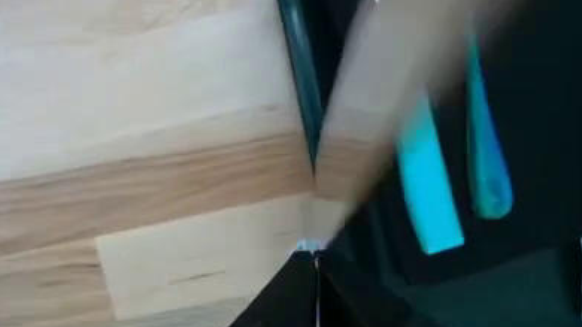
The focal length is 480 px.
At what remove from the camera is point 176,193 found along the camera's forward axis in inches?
9.26

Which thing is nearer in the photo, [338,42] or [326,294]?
[326,294]

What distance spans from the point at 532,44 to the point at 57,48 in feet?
0.729

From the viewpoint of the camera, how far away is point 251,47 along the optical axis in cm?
22.9

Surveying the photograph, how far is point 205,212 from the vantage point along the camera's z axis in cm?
23.5

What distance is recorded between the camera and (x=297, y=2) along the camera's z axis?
8.10 inches

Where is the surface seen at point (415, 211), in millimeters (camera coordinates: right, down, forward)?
(59, 23, 230)

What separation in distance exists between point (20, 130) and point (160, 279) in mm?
100

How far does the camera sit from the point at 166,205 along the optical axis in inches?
9.29

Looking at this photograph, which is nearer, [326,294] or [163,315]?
[326,294]

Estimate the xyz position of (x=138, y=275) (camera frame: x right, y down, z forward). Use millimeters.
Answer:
(-77, 57, 238)

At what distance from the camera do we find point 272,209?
0.765ft

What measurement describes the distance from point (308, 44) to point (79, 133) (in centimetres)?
11.8

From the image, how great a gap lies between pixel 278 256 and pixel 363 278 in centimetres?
15.0

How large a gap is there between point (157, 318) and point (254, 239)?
0.066 m

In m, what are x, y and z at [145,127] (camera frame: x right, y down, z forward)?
(-0.071, -0.017, 0.233)

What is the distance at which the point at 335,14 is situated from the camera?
0.218 m

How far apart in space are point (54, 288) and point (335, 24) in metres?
0.186

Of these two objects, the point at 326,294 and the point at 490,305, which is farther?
the point at 490,305

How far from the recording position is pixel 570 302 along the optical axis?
243 millimetres

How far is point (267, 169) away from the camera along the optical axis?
0.232m
